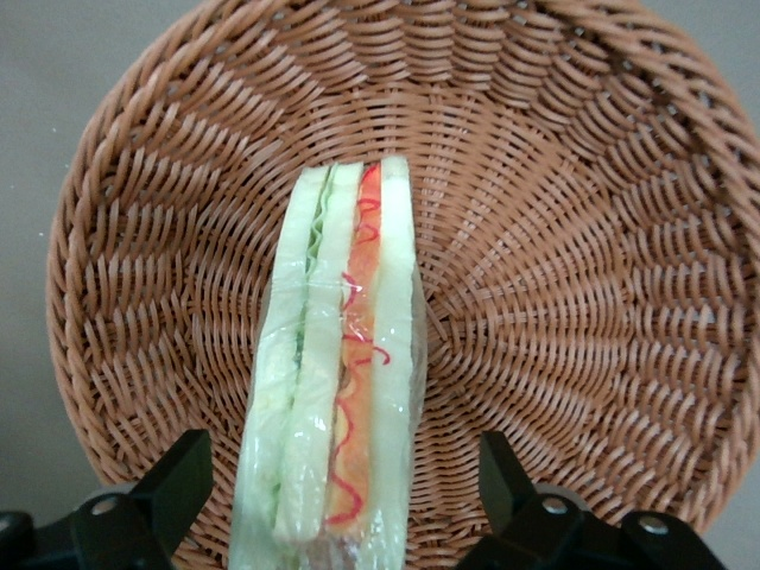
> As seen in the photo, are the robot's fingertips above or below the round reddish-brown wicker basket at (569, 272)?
below
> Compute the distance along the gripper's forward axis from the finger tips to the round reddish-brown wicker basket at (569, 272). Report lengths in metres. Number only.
0.055
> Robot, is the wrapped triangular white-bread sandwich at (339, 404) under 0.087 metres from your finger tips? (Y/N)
Y
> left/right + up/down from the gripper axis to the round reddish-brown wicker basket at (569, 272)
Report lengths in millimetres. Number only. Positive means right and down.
[97, -52]
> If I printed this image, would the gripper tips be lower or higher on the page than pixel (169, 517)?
higher
